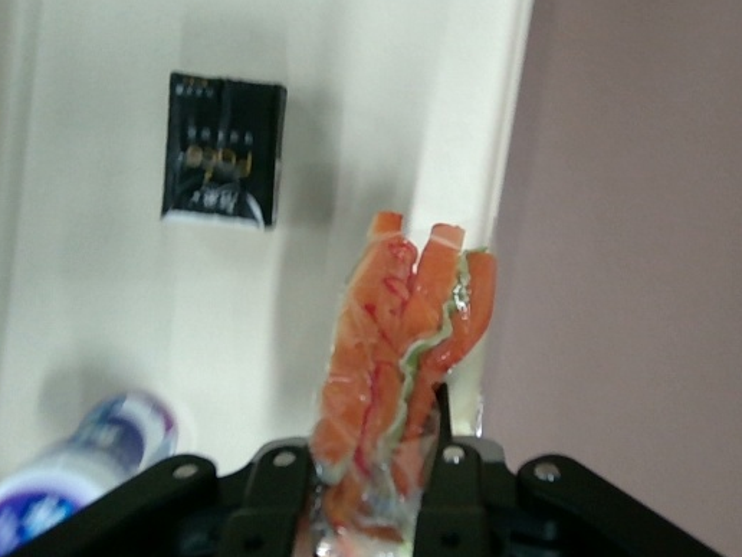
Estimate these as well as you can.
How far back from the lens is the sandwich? About 139 millimeters from the camera.
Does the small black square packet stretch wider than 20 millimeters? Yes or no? yes
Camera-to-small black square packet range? Close to 270 millimeters.
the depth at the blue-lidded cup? The camera is 221 millimeters from the blue-lidded cup.
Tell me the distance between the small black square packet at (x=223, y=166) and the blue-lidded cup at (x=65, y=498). They're about 154 millimeters apart.
